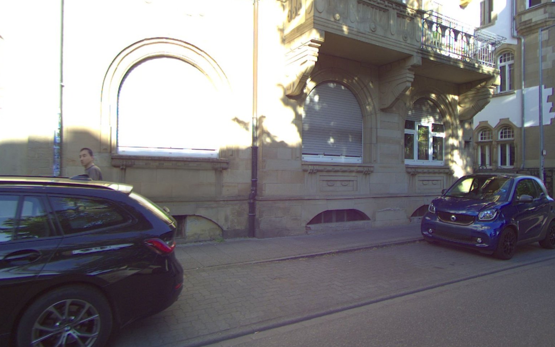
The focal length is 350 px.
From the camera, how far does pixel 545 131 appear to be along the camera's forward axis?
15886 mm

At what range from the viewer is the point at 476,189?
8.63 metres

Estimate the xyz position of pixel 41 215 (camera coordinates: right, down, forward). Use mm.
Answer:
(-1896, 326, 2858)

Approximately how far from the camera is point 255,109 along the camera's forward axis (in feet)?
25.9

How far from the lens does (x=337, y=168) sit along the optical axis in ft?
29.2

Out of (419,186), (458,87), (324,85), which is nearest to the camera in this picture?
(324,85)

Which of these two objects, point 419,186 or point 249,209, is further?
point 419,186

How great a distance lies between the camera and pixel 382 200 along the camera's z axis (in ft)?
31.5

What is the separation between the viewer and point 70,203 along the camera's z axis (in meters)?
3.19

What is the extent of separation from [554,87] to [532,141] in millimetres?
2402

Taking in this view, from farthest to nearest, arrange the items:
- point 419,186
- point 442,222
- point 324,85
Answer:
point 419,186
point 324,85
point 442,222

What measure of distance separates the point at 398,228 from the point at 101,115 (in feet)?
23.6

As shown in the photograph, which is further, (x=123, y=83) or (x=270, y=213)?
(x=270, y=213)

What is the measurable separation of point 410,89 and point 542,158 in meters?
10.1

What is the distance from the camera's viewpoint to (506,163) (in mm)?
17520

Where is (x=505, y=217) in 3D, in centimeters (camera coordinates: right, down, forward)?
(424, 79, 661)

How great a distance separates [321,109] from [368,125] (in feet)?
4.93

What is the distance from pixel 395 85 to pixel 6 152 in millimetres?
8406

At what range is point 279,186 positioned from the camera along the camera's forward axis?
8.01m

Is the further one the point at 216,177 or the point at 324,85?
the point at 324,85

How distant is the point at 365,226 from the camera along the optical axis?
360 inches

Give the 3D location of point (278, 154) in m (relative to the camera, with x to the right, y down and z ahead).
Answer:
(0.03, -0.41, 8.00)

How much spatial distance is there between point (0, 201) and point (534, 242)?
932cm
